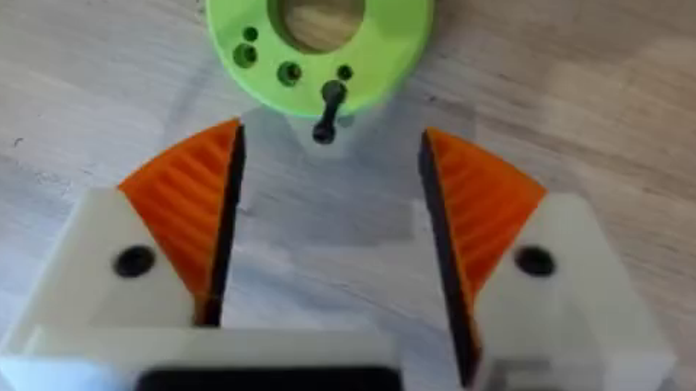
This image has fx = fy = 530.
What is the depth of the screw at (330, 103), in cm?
21.4
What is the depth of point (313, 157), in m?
0.235
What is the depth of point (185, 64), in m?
0.235
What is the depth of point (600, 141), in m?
0.217
